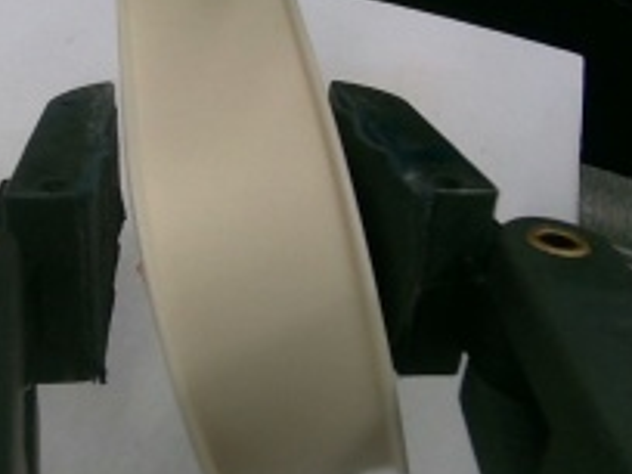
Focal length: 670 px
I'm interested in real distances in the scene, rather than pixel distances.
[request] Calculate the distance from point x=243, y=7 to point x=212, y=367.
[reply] Roughly 0.048 metres.
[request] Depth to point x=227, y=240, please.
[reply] Roughly 0.076 metres.
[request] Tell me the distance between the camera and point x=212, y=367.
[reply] Roughly 0.075 metres.
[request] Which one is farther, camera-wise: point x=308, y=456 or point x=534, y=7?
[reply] Point x=534, y=7.
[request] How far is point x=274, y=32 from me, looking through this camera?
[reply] Roughly 0.088 metres.
